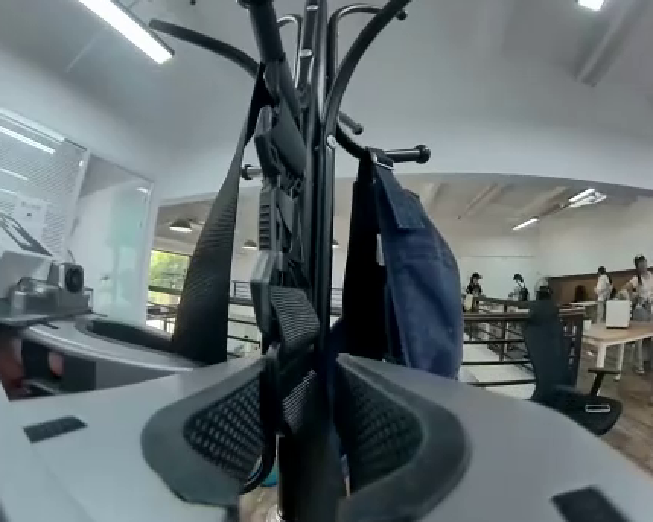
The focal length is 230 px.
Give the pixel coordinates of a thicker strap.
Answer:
(296, 321)

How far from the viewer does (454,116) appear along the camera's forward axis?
6.066ft

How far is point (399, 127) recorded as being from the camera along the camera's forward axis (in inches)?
77.57

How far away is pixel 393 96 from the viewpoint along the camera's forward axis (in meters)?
2.007

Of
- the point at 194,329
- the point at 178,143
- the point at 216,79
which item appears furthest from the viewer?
the point at 178,143

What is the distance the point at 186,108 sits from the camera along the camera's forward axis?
2.431 m

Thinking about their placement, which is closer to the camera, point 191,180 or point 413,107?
point 413,107

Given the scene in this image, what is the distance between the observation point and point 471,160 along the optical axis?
178.3 cm

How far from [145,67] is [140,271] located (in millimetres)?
2525

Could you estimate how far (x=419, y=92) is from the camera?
1.944m

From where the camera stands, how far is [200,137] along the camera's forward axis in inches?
104.48

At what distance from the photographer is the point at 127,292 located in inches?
93.92

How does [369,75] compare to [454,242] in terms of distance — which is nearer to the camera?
[369,75]

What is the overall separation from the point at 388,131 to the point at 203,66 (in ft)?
7.462

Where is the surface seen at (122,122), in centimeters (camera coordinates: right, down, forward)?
(-254.6, -172.8, 196.4)

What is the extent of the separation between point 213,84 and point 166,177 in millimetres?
1441

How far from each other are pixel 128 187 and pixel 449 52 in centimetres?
423.8

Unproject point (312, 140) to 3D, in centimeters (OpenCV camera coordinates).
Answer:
(-0.9, -9.1, 16.0)
